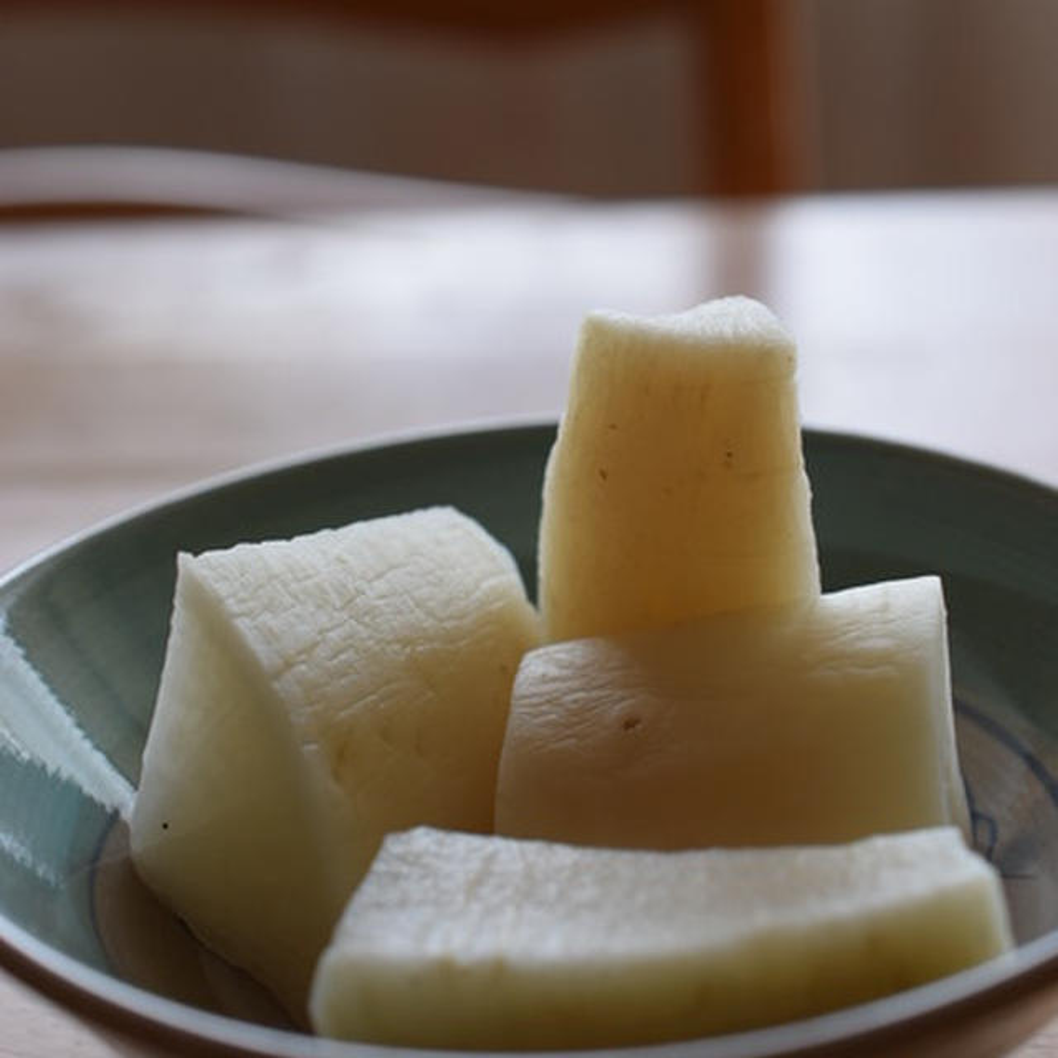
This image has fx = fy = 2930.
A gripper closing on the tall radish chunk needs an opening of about 3.9 cm.
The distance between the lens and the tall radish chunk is 43.4 cm.
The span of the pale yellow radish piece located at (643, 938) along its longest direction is 8.3 cm.
